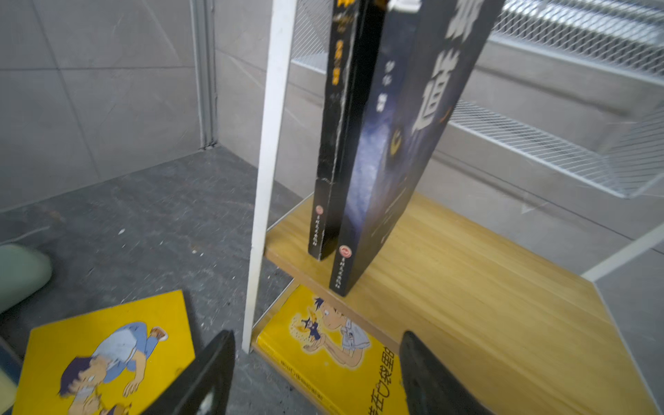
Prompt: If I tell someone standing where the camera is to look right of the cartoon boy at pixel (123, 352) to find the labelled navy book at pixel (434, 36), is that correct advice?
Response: Yes.

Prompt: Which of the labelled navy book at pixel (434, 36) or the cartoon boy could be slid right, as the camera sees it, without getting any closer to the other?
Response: The labelled navy book.

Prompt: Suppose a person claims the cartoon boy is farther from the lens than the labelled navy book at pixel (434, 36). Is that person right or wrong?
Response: Right.

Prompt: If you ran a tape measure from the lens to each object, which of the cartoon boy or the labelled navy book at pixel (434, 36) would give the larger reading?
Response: The cartoon boy.

